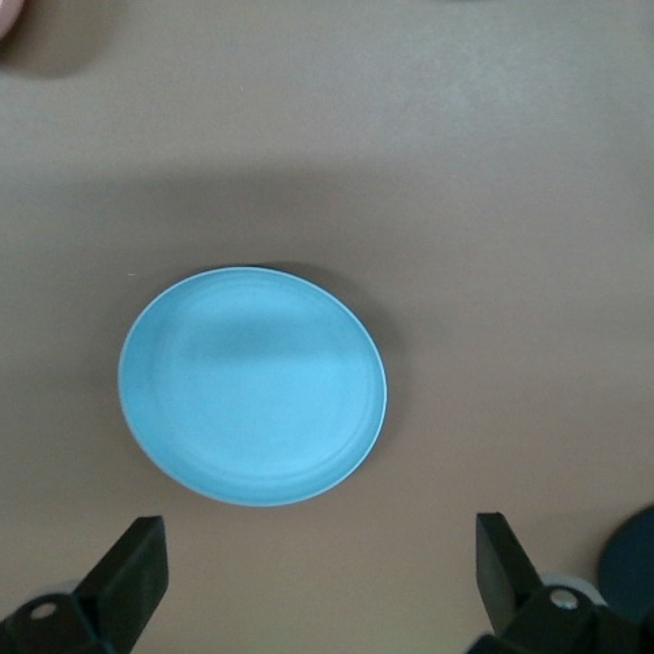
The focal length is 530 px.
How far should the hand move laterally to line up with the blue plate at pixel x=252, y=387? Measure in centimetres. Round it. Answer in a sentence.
To be in line with the blue plate at pixel x=252, y=387, the fingertips should slide 7 cm left.
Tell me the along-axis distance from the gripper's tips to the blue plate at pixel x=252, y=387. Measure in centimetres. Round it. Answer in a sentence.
The forward offset of the blue plate at pixel x=252, y=387 from the gripper's fingertips along the tool axis is 25 cm.
